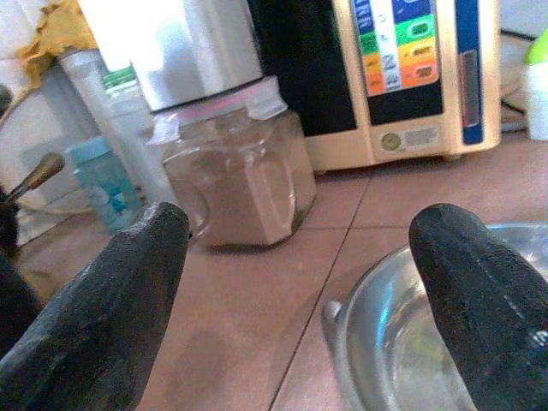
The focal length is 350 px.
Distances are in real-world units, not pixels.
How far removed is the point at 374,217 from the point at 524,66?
0.737 ft

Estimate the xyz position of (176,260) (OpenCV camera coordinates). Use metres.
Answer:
(-0.027, 0.014, 0.092)

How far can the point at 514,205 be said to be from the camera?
28.3cm

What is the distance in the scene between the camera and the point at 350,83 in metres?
0.35

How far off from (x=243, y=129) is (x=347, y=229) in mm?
131

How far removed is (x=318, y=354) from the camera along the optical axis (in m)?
0.21

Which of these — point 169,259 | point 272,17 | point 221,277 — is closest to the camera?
point 169,259

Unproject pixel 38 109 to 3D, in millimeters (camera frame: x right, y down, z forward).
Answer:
(-400, -164, 569)

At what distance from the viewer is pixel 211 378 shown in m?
0.21

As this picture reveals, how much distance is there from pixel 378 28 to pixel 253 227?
217mm

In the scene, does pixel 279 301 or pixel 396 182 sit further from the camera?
pixel 396 182

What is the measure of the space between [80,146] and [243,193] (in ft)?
0.89

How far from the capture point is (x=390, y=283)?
20.9cm

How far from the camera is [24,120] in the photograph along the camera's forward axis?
55.1 cm

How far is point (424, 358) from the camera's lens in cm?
18.3

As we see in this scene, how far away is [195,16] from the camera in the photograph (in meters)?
0.25

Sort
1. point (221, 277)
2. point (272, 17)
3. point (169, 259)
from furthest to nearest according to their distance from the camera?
point (272, 17) > point (221, 277) > point (169, 259)

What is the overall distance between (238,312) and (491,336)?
8.62 inches

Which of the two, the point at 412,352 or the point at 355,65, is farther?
the point at 355,65

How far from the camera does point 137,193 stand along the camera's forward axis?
1.608 feet

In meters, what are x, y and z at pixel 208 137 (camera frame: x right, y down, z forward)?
(-0.057, -0.057, 0.284)

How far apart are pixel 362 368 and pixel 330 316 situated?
72 mm

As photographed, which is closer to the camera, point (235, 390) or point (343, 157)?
point (235, 390)
